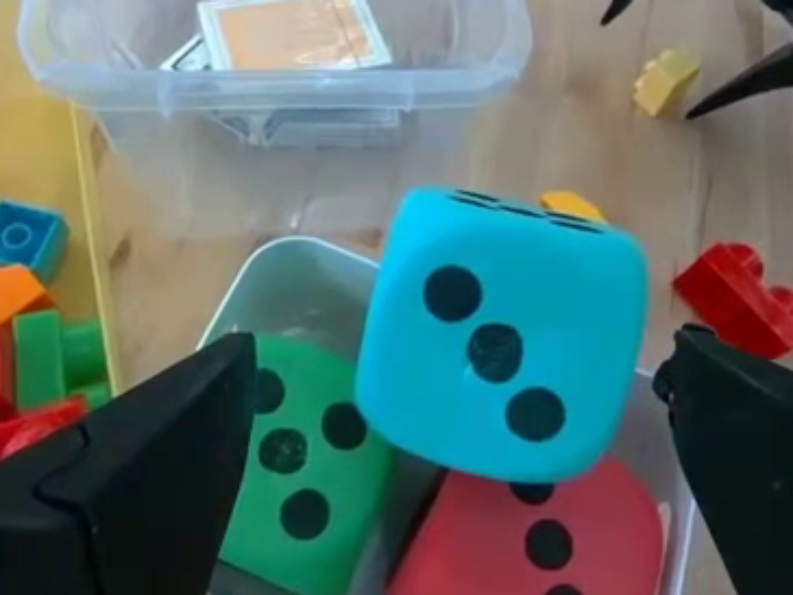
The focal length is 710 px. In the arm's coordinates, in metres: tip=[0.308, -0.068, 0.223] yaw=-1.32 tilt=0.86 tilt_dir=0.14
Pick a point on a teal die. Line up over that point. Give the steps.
Teal die: at (497, 336)
Spot straight below the gripper: (368, 504)
Offset right in the picture: about 0.032 m
Offset up in the picture: about 0.038 m
Picture right, in the arm's axes = (cos(yaw), sin(yaw)) = (cos(-1.32), sin(-1.32)) = (0.248, -0.969)
Picture up, in the arm's axes = (-sin(yaw), cos(yaw)) = (0.969, 0.248)
Move = offset right * picture right + offset up * picture up = 0.032 * (0.248, -0.969) + 0.038 * (0.969, 0.248) = (0.045, -0.022) m
New position = tip + move = (0.308, -0.068) + (0.045, -0.022) = (0.353, -0.090) m
Distance to move = sqrt(0.045^2 + (-0.022)^2) = 0.050 m
Already lined up (within 0.02 m)? 0.050 >= 0.02, so no
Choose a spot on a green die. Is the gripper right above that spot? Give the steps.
Green die: at (297, 471)
Spot straight below the gripper: (368, 504)
Offset right in the picture: about -0.025 m
Offset up in the picture: about 0.011 m
Picture right, in the arm's axes = (cos(yaw), sin(yaw)) = (cos(-1.32), sin(-1.32)) = (0.248, -0.969)
Picture up, in the arm's axes = (-sin(yaw), cos(yaw)) = (0.969, 0.248)
Move = offset right * picture right + offset up * picture up = -0.025 * (0.248, -0.969) + 0.011 * (0.969, 0.248) = (0.004, 0.027) m
New position = tip + move = (0.308, -0.068) + (0.004, 0.027) = (0.312, -0.041) m
Distance to move = sqrt(0.004^2 + 0.027^2) = 0.027 m
Lined up (within 0.02 m)? 0.027 >= 0.02, so no
